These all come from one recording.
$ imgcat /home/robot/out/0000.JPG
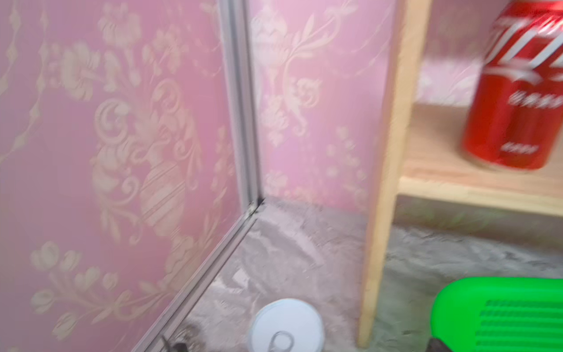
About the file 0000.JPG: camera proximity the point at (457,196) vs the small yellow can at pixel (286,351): the point at (457,196)
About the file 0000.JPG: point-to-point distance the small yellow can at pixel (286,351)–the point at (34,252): 22.9 centimetres
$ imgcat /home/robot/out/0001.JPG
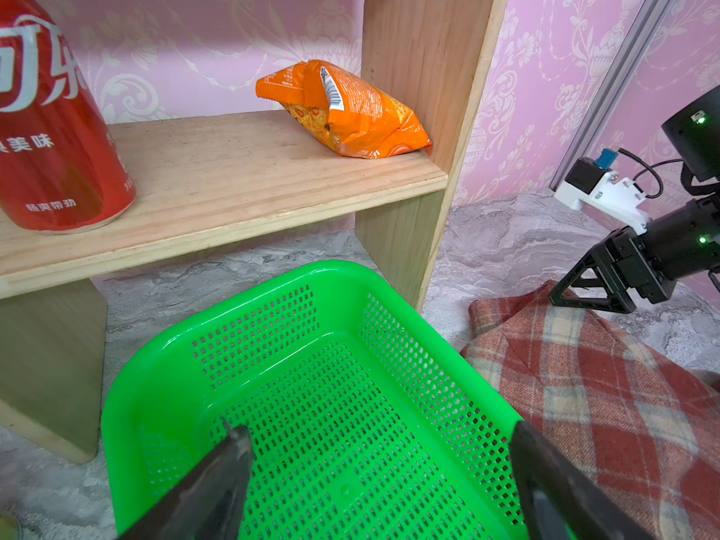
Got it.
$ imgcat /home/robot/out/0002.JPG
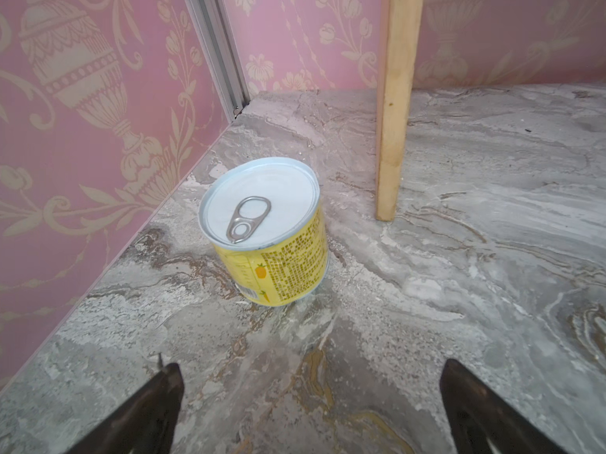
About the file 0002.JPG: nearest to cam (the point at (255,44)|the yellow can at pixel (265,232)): the yellow can at pixel (265,232)
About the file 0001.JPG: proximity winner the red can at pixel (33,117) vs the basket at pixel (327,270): the red can
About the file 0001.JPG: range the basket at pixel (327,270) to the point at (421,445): 21.1 centimetres
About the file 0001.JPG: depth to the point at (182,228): 21.9 centimetres
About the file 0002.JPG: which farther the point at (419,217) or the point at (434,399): the point at (419,217)
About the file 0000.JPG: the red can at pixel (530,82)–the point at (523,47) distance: 2.2 centimetres
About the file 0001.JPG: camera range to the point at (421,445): 32.7 centimetres
